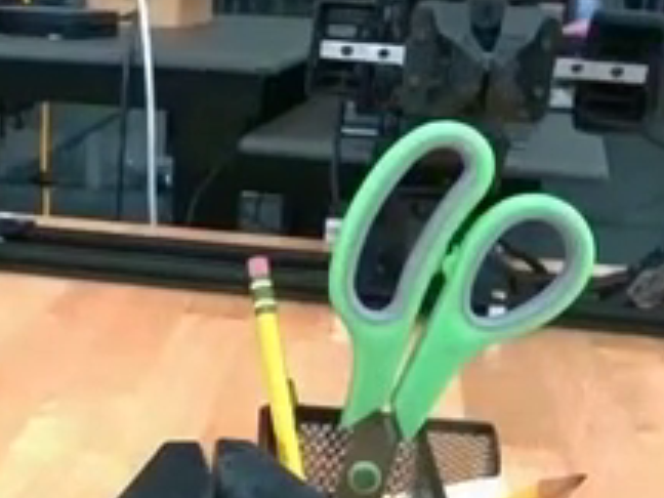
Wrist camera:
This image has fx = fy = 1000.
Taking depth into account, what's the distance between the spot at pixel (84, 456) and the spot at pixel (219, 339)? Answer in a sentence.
Between the spot at pixel (84, 456) and the spot at pixel (219, 339), the distance is 188 millimetres.
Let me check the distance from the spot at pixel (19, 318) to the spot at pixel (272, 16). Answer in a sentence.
The segment joining the spot at pixel (19, 318) and the spot at pixel (272, 16) has a length of 949 millimetres.
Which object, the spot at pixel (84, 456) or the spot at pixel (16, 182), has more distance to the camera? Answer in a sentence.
Of the pair the spot at pixel (84, 456) and the spot at pixel (16, 182), the one farther out is the spot at pixel (16, 182).
